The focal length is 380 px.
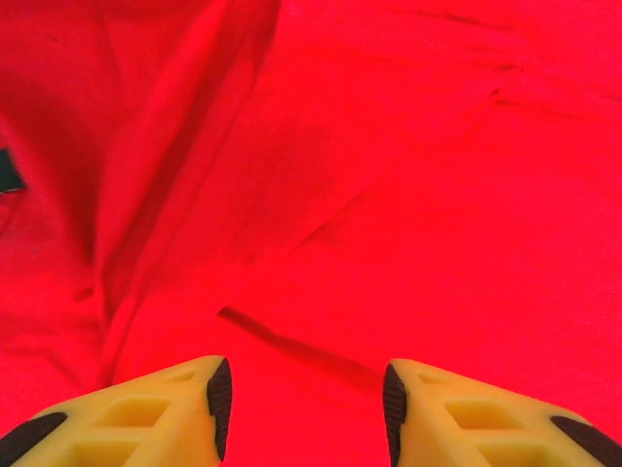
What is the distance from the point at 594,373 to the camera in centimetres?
16.6

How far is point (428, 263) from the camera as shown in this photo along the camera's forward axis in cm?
15.8

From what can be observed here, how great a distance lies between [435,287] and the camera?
15.9 centimetres

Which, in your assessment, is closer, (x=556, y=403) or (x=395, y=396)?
(x=395, y=396)

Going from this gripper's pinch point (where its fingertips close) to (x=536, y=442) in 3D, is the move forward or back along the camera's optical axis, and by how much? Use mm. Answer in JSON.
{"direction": "back", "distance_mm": 35}

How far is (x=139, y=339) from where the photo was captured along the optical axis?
0.487ft

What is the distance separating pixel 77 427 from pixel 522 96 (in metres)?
0.18

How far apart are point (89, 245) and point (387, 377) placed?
122 millimetres

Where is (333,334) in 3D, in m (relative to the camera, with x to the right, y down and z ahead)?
(0.012, 0.040, 0.158)

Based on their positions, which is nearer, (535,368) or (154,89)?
(154,89)

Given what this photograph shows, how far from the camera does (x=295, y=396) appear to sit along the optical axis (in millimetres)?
156

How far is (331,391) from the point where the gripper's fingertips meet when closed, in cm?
7.4

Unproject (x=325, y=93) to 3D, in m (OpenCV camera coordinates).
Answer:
(0.008, -0.055, 0.147)

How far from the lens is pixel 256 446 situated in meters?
0.16

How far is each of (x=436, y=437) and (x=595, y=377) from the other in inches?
6.03

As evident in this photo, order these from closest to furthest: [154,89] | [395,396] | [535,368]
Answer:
[395,396]
[154,89]
[535,368]

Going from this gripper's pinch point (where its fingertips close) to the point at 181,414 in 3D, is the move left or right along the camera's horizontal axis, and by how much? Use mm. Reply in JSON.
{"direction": "left", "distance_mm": 22}

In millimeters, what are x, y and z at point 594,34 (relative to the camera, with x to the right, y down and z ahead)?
(122, -85, 159)

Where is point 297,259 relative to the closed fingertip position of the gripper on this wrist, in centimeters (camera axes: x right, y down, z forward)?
(-0.3, -2.5, 6.0)

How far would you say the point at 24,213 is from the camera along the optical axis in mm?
147

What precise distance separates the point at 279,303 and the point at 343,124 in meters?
0.07

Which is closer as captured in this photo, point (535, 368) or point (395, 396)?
point (395, 396)

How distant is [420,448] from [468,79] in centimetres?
14.0

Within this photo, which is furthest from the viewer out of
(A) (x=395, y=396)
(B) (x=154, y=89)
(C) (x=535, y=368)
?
(C) (x=535, y=368)

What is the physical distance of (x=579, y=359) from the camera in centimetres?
16.5

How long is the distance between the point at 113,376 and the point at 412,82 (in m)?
0.16

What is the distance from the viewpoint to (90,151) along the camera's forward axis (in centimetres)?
14.8
